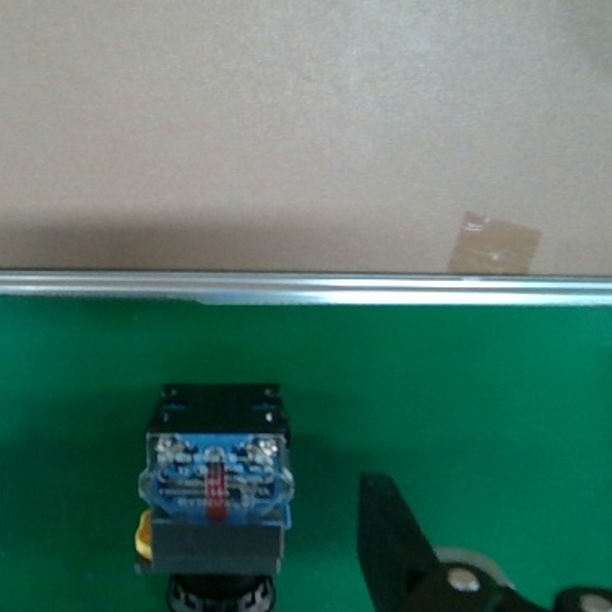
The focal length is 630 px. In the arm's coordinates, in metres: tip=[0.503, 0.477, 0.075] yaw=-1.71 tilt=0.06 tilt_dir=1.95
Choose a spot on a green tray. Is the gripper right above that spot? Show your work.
Green tray: pixel (559, 443)
Where the gripper would land: (180, 489)
Gap right in the image ≈ 0.113 m
Gap up in the image ≈ -0.002 m
Image right, in the arm's axes = (cos(yaw), sin(yaw)) = (cos(-1.71), sin(-1.71)) = (-0.139, -0.990)
Image up, in the arm's axes = (-sin(yaw), cos(yaw)) = (0.990, -0.139)
Move = gap right · image right + gap up · image up = 0.113 · (-0.139, -0.990) + (-0.002) · (0.990, -0.139) = (-0.018, -0.112) m
Target = tip + move = (0.503, 0.477) + (-0.018, -0.112) = (0.485, 0.365) m
Distance to move = √((-0.018)² + (-0.112)²) = 0.113 m
Lined up (within 0.02 m)? 0.113 ≥ 0.02, so no
